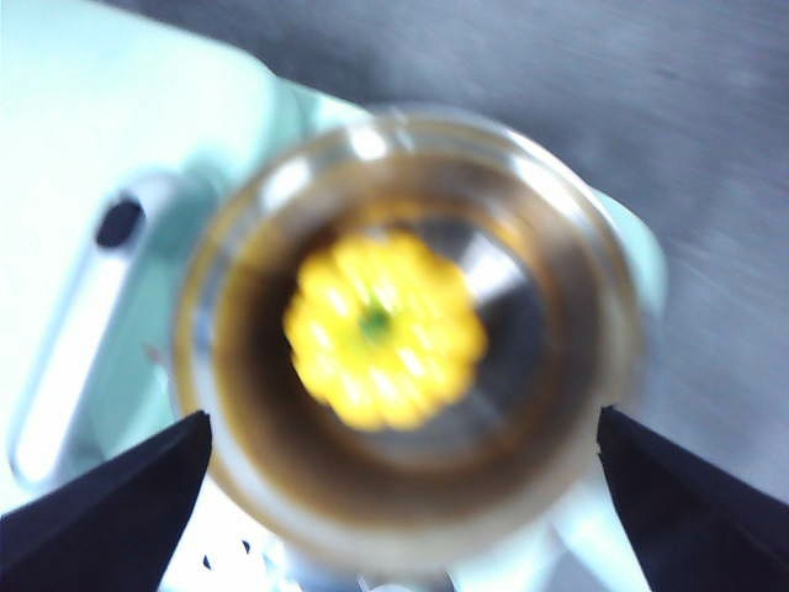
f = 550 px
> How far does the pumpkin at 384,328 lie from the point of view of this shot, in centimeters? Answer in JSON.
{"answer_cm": 21.1}
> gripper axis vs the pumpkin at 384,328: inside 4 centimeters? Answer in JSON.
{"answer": true}
